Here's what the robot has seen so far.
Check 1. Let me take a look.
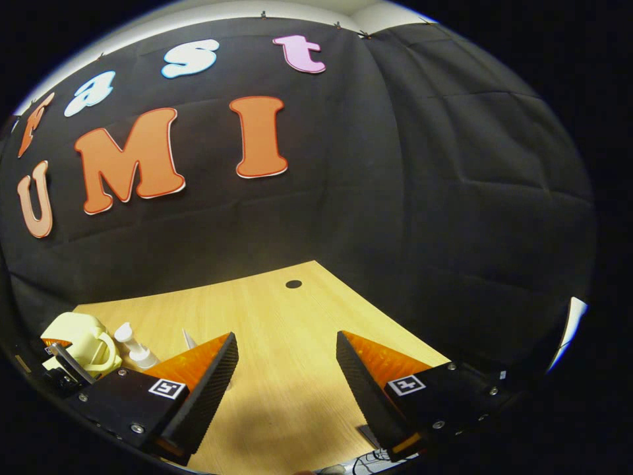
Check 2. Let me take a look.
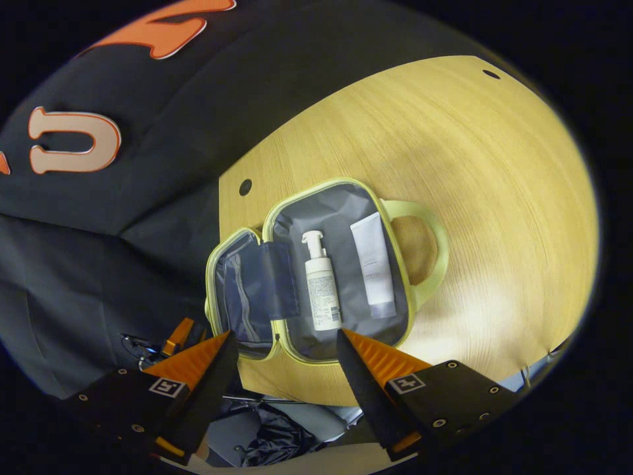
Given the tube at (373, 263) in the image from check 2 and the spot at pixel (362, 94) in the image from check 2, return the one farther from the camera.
the spot at pixel (362, 94) in the image from check 2
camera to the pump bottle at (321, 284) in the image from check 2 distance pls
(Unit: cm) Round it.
31 cm
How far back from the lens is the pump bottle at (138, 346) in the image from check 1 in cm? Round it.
19 cm
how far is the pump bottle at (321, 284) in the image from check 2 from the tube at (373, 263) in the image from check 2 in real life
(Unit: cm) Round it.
9 cm
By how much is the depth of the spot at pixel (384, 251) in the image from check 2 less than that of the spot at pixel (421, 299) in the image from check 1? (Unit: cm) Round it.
49 cm
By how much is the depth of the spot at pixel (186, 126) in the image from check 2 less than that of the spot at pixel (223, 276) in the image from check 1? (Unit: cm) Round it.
34 cm
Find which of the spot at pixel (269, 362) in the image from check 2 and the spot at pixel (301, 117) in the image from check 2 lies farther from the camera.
the spot at pixel (301, 117) in the image from check 2
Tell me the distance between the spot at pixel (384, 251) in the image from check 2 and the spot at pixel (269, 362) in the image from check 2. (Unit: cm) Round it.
37 cm
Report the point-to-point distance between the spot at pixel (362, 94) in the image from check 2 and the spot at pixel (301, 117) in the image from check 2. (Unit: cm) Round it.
18 cm
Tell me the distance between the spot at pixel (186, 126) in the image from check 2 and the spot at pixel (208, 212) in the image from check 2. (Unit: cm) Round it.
39 cm
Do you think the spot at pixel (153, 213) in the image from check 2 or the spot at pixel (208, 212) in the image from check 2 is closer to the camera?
the spot at pixel (153, 213) in the image from check 2
